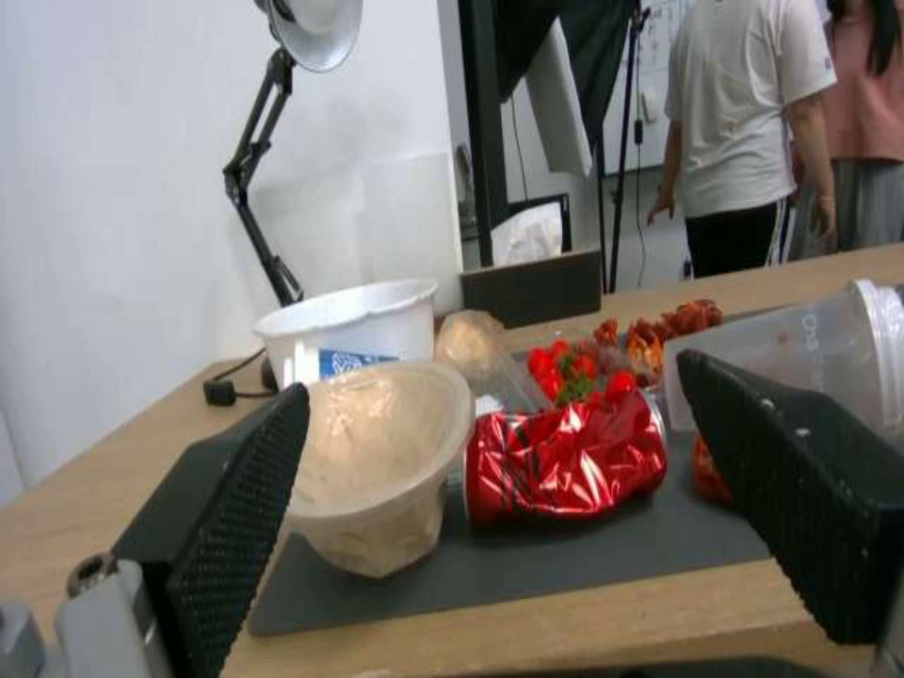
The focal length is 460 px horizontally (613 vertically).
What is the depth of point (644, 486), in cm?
29.4
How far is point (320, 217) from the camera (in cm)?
83.7
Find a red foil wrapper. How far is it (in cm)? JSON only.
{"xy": [573, 462], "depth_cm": 30.2}
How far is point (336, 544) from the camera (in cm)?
25.3
